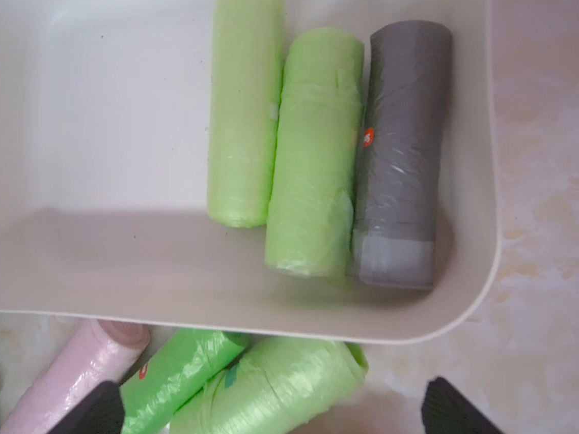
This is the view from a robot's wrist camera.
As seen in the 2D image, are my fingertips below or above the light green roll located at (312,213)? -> below
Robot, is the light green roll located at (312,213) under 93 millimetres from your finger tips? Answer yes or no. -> no
